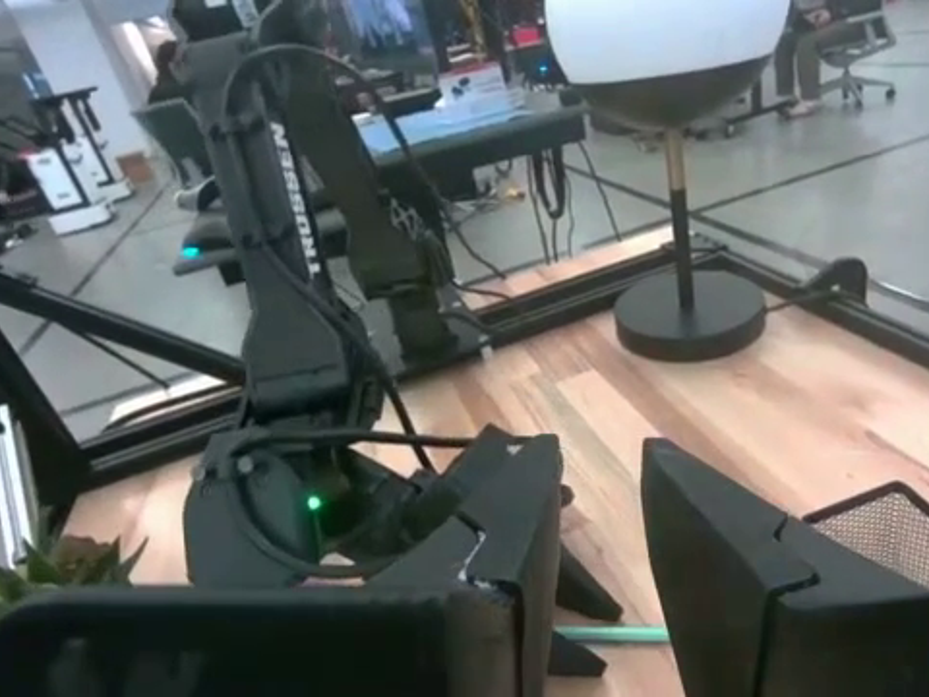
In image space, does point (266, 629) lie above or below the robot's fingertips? below
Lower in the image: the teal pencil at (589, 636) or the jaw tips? the teal pencil at (589, 636)
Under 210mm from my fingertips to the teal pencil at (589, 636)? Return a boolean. false
